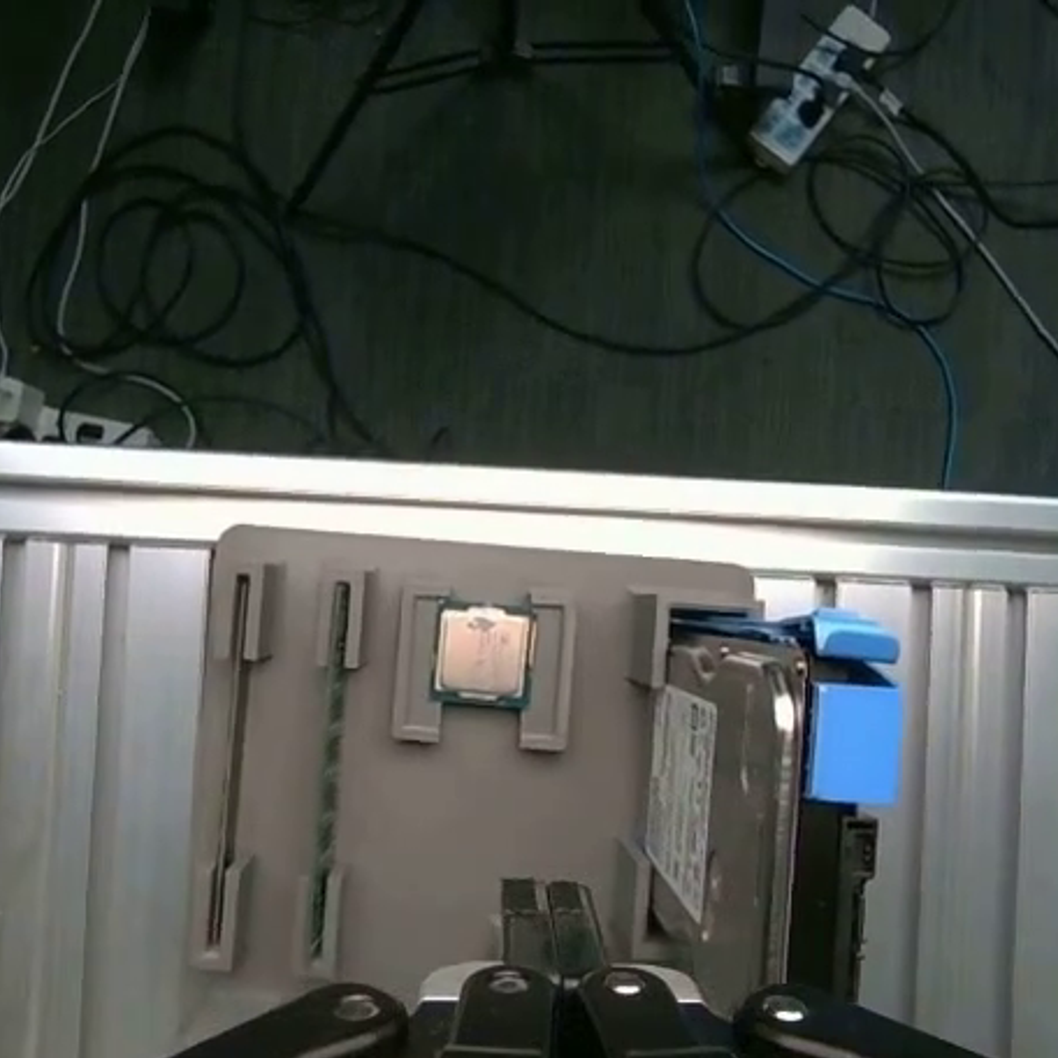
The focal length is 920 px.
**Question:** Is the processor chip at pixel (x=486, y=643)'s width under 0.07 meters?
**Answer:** Yes.

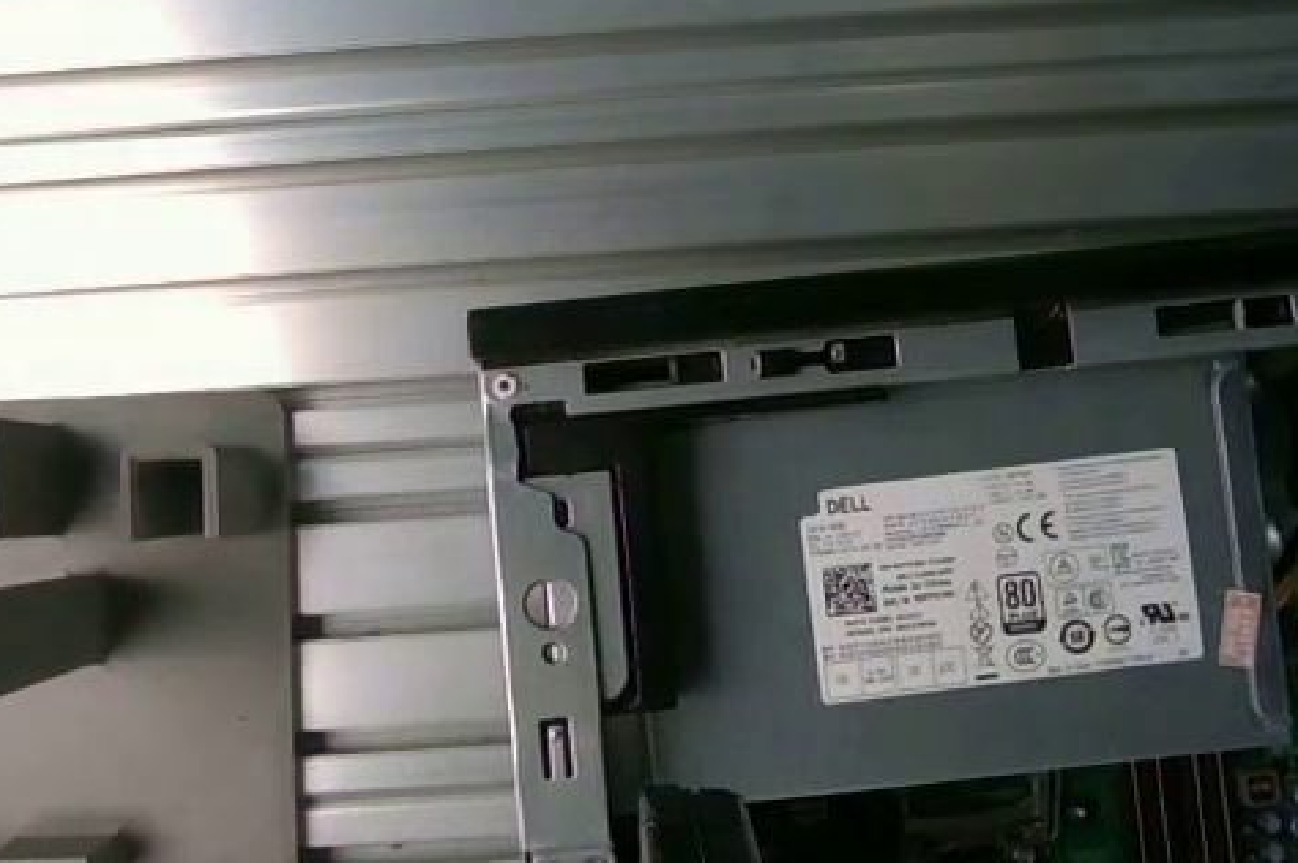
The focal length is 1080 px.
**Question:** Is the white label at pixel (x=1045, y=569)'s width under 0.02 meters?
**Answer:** No.

